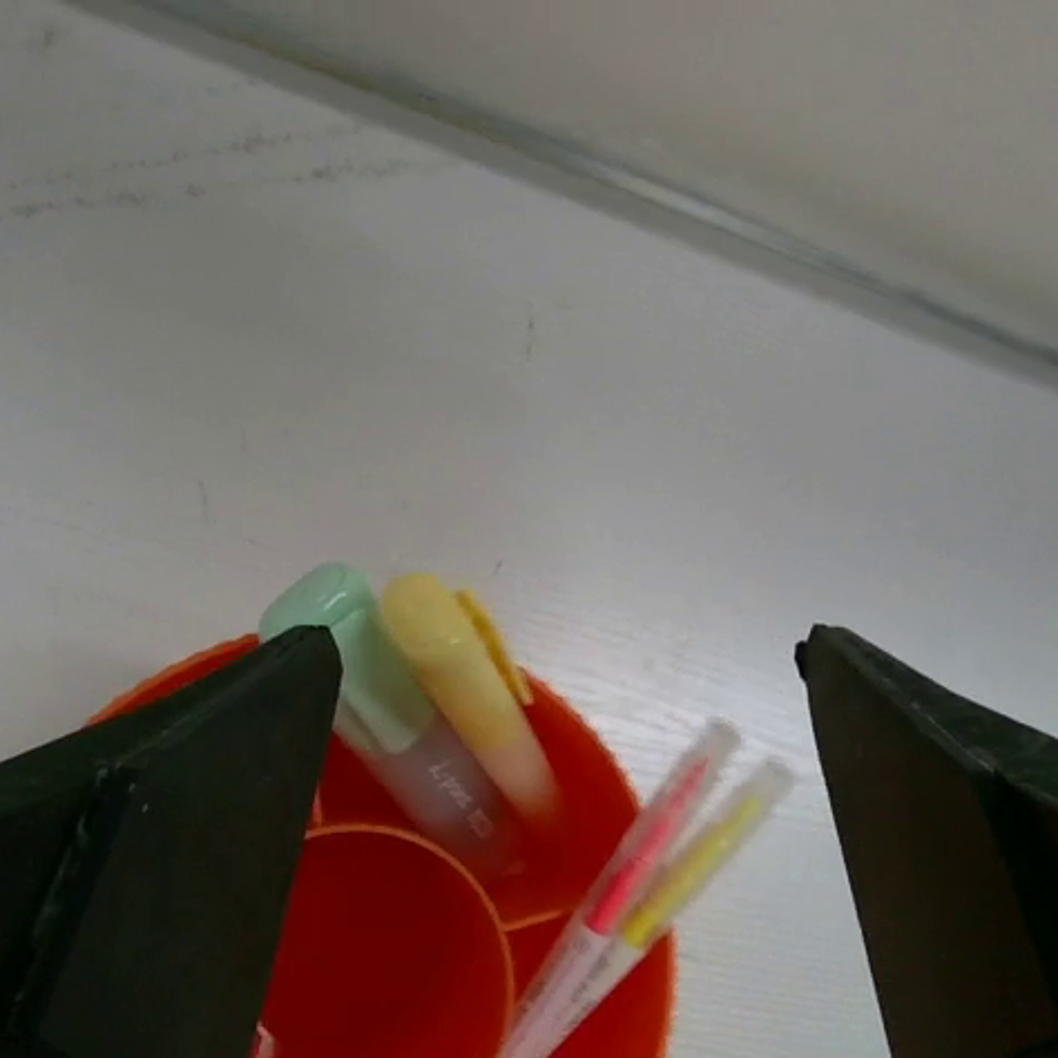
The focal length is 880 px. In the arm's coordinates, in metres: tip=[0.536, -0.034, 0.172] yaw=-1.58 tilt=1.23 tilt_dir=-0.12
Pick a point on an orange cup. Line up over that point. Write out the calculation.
Orange cup: at (402, 958)
Where the gripper would land: (445, 736)
Offset right in the image ≈ -0.017 m
Offset up in the image ≈ -0.058 m
Image right, in the arm's axes = (cos(yaw), sin(yaw)) = (cos(-1.58), sin(-1.58)) = (-0.009, -1.000)
Image up, in the arm's axes = (-sin(yaw), cos(yaw)) = (1.000, -0.009)
Move = offset right · image right + offset up · image up = -0.017 · (-0.009, -1.000) + (-0.058) · (1.000, -0.009) = (-0.058, 0.018) m
Target = tip + move = (0.536, -0.034) + (-0.058, 0.018) = (0.478, -0.016) m
Length of the move = √((-0.058)² + 0.018²) = 0.061 m
Lined up before moving (within 0.02 m)? 0.061 ≥ 0.02, so no
